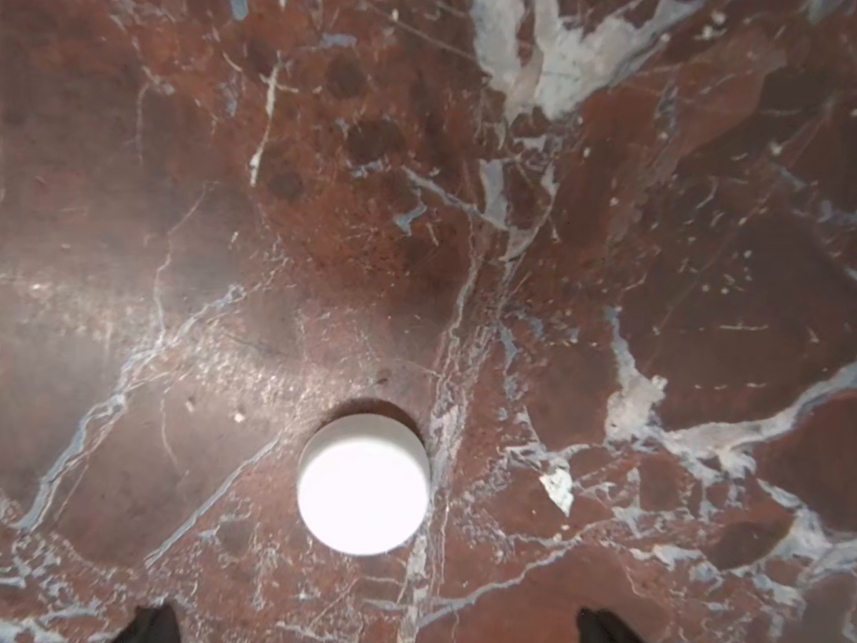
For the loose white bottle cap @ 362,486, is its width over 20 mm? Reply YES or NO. YES
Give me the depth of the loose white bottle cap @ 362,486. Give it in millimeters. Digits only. 154
